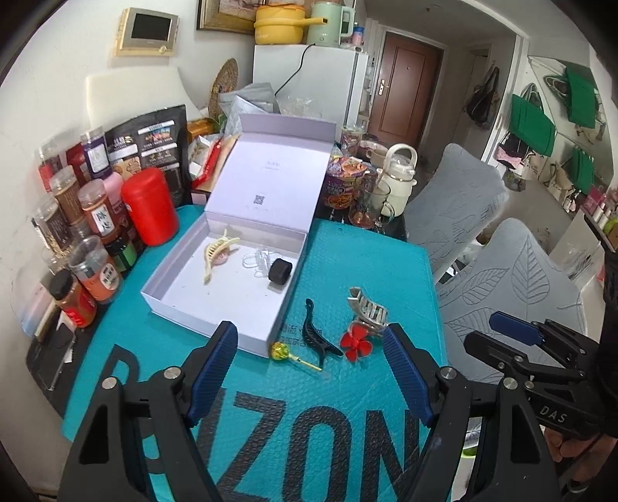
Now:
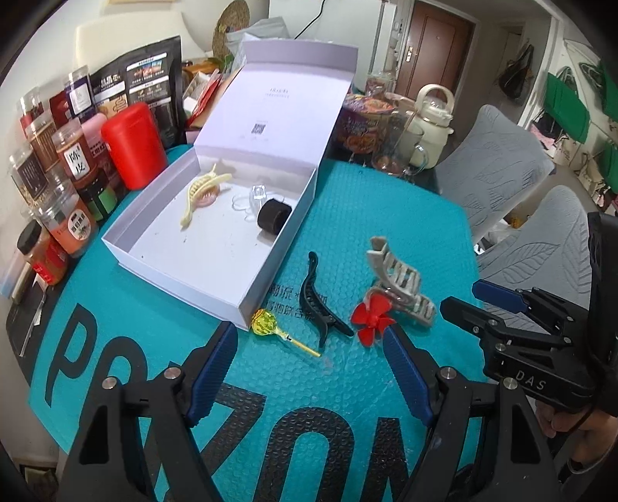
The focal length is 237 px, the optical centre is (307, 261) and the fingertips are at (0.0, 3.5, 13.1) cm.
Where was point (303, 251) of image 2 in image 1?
[302, 298]
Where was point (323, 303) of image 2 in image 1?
[319, 334]
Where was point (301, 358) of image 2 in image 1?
[308, 373]
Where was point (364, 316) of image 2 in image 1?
[349, 341]
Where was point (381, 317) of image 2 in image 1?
[360, 341]
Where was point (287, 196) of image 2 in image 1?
[286, 255]
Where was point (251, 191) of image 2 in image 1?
[257, 252]
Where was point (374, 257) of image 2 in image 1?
[352, 301]
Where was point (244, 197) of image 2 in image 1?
[251, 256]
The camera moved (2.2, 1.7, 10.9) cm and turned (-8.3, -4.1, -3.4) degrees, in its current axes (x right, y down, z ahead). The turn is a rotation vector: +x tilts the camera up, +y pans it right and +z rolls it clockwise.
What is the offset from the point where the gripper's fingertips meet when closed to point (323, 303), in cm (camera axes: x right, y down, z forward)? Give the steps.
Match in image 1: (319, 334)
Lens distortion: small
With the camera's turn undone = (319, 334) rotated by (8.3, 4.1, 3.4) degrees = (332, 299)
Parallax in x = 332 - 323 = 9 px, too small to triangulate
Depth ≈ 24.2 cm
Right of the camera = (x - centre x) × depth / focal length = (323 - 307) × 24.2 / 237 = 1.6 cm
Down from the camera = (y - centre y) × depth / focal length = (303 - 261) × 24.2 / 237 = 4.3 cm
From the fingertips = (right, down, depth) - fingertips = (1.6, 4.3, 24.2) - (0.0, 3.5, 13.1) = (1.6, 0.8, 11.1) cm
Would the fingertips close on that exact spot? no
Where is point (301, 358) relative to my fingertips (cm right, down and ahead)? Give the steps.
Match in image 1: (308, 373)
Lens distortion: too large to triangulate
Depth ≈ 22.5 cm
Right of the camera ≈ -0.6 cm
Down from the camera ≈ 9.7 cm
From the fingertips = (right, down, depth) - fingertips = (-0.6, 9.7, 22.5) - (0.0, 3.5, 13.1) = (-0.6, 6.2, 9.4) cm
Would the fingertips close on that exact spot? no
